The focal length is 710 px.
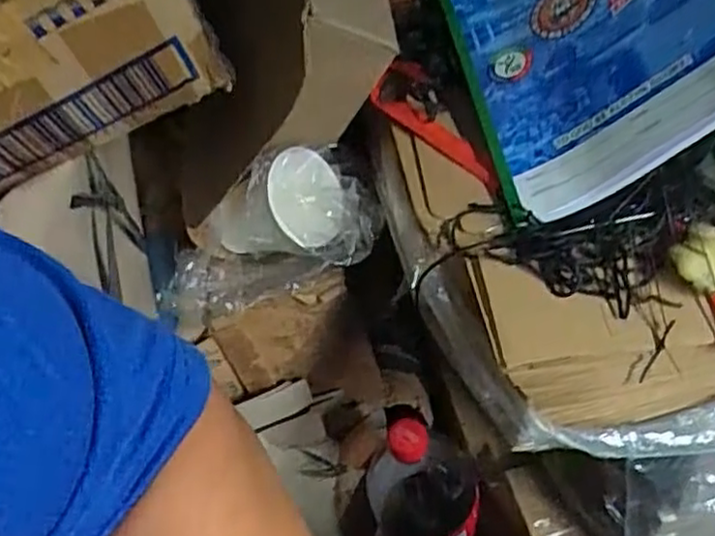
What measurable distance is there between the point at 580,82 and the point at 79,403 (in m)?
0.361

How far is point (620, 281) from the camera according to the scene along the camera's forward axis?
40.3cm

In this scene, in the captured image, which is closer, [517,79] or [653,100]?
[653,100]

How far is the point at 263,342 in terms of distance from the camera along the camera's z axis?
56.9 cm

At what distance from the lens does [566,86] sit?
455 mm

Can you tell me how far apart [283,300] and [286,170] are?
98 mm

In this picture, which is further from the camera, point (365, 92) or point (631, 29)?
point (365, 92)

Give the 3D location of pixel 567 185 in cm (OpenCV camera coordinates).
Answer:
(12.8, -5.1, 42.9)

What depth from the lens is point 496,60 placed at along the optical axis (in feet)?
1.624

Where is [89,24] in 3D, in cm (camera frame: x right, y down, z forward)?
(-14.3, -13.1, 38.7)

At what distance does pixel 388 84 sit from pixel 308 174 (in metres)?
0.093

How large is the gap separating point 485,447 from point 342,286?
0.205 metres

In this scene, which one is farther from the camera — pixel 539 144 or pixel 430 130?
pixel 430 130

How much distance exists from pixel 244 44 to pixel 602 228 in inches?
12.91

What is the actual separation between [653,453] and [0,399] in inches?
12.62

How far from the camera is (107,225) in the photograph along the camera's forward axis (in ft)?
1.865

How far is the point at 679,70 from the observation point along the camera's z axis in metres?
0.404

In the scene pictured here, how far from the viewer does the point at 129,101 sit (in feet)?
1.467

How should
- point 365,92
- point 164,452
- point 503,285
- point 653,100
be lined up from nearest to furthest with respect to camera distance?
point 164,452, point 653,100, point 365,92, point 503,285

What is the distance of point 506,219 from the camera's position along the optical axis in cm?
43.9

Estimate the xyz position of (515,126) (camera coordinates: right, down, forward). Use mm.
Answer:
(104, -93, 463)

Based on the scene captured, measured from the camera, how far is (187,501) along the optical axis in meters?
0.237

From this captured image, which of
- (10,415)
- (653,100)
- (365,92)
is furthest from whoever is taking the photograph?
(365,92)
